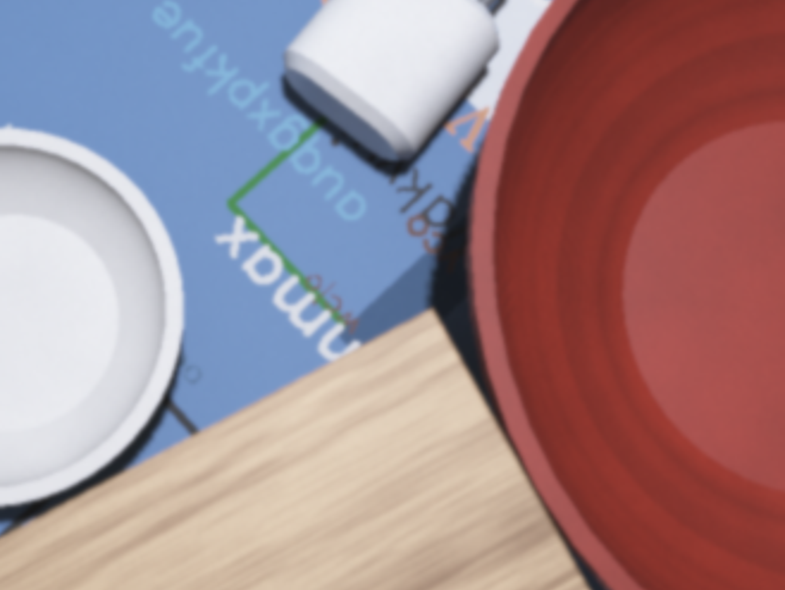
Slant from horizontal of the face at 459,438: 0 degrees
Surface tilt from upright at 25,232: 90 degrees
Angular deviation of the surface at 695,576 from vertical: 45 degrees
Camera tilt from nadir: 11 degrees
